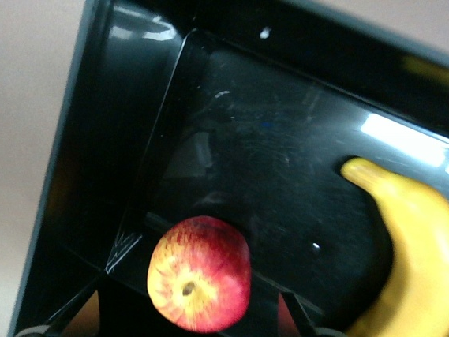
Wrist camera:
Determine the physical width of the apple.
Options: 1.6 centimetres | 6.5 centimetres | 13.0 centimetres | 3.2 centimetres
6.5 centimetres
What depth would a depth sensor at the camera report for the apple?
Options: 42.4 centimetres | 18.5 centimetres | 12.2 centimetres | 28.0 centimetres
18.5 centimetres
